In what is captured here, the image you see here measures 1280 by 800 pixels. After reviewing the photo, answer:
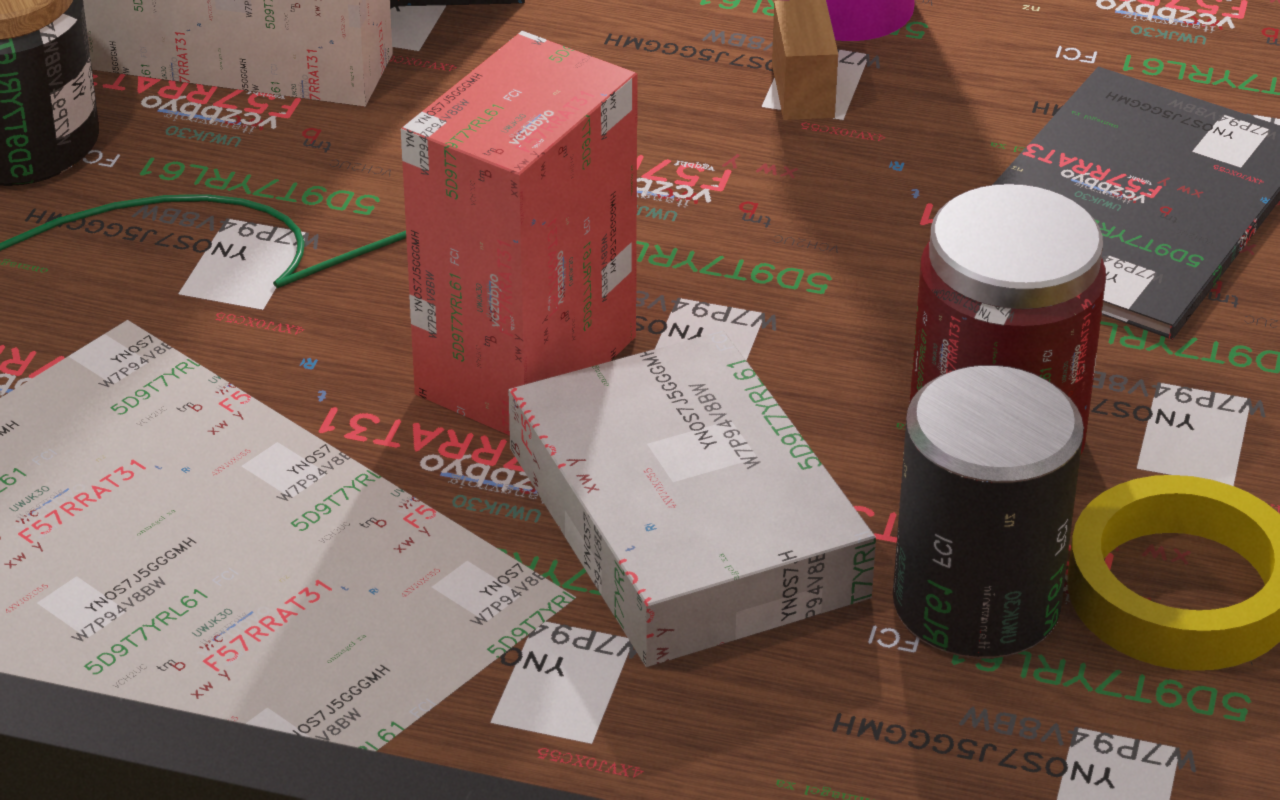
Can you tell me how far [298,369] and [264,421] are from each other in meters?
0.041

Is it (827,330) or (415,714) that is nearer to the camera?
(415,714)

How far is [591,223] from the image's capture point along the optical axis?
1443 millimetres

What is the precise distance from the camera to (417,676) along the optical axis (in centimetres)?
134.7

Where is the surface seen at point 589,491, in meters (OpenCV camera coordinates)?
(-0.022, 0.040, 1.384)

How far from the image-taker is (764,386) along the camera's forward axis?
144.0 cm

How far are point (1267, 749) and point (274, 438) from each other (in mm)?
478

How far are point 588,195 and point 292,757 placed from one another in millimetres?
680

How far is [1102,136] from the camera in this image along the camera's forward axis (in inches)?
64.74

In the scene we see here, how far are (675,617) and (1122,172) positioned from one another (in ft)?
1.382

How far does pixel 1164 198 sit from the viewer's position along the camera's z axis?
5.257 feet

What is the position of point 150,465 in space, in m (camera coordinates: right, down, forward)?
(-0.227, 0.030, 1.452)

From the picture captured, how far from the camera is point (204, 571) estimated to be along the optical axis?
1397 millimetres

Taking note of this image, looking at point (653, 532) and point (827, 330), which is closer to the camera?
point (653, 532)

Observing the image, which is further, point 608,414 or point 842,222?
point 842,222

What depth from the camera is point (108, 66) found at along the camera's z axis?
5.572ft

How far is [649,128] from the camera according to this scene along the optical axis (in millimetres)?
1664
